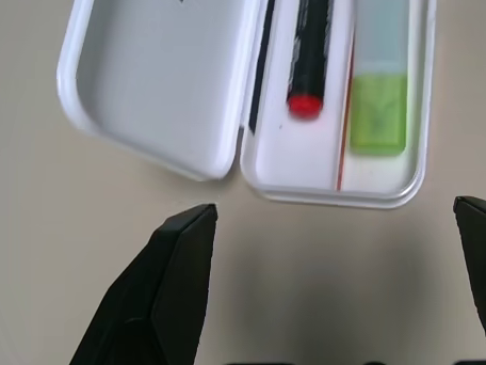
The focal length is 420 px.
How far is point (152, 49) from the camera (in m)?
0.167
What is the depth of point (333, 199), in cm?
19.9
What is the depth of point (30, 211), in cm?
22.5
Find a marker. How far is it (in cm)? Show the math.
Pixel: (307, 73)
Endpoints: (297, 28), (330, 31)
Span in the image = sqrt((330 - 297)^2 + (31 - 28)^2) = 33 px
True span: about 1.7 cm
Depth = focal length * true span / span in the image = 420 * 1.7 / 33 = 21.6 cm
